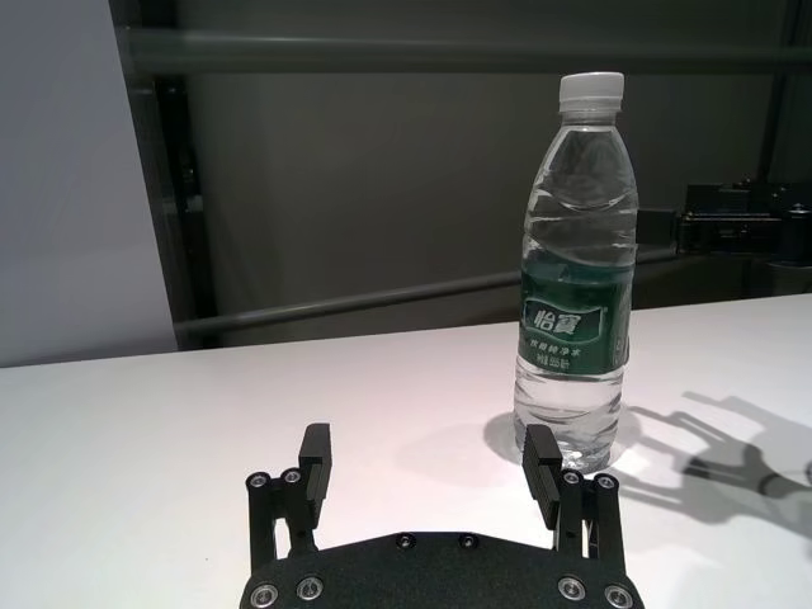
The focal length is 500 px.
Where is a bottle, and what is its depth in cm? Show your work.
Pixel: (579, 248)
Endpoints: (521, 267), (633, 274)
Span in pixels = sqrt((633 - 521)**2 + (274 - 267)**2) = 112 px
Actual span ~ 5.6 cm
Distance from the camera = focal length * actual span / span in pixels = 500 * 5.6 / 112 = 25.0 cm
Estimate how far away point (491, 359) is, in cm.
44.6
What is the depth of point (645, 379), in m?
0.401
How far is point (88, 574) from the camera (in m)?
0.233
